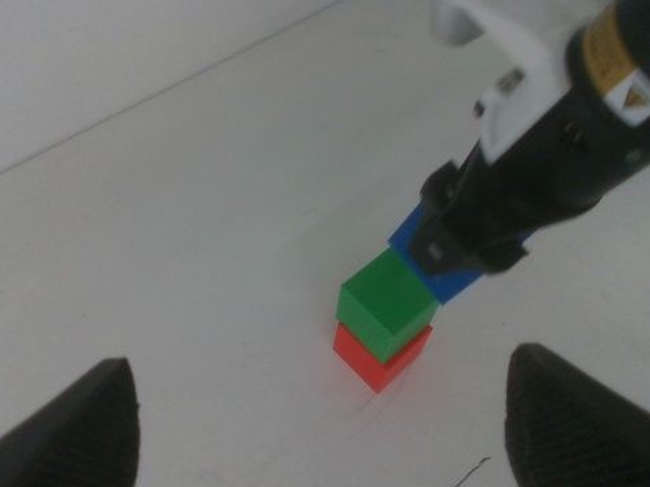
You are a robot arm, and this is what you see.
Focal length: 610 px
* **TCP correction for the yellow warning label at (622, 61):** Right: 4 inches, up: 2 inches
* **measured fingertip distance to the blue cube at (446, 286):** 9 inches
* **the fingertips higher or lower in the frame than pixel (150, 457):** Higher
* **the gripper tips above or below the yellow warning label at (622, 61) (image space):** Below
